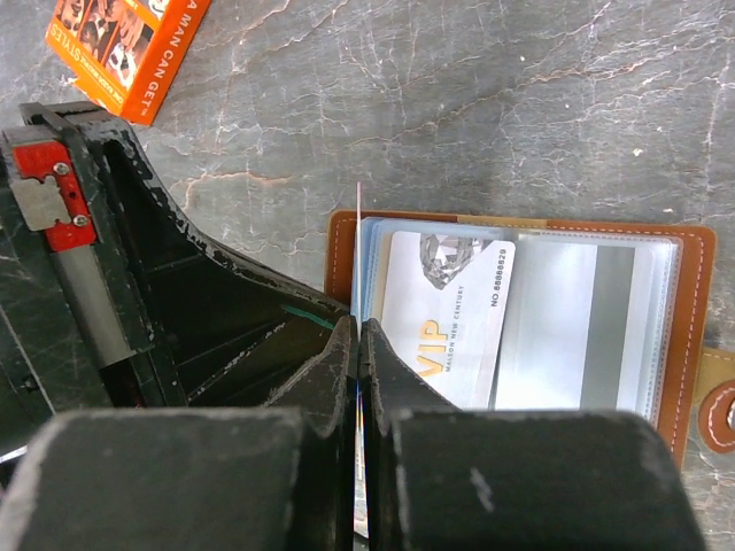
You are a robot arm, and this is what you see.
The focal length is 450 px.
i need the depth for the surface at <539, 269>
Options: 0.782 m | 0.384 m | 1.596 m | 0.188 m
0.188 m

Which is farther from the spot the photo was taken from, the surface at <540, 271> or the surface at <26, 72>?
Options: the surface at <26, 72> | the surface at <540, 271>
the surface at <26, 72>

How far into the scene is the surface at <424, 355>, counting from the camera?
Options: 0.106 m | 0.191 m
0.191 m

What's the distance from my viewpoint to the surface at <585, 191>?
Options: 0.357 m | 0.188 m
0.188 m

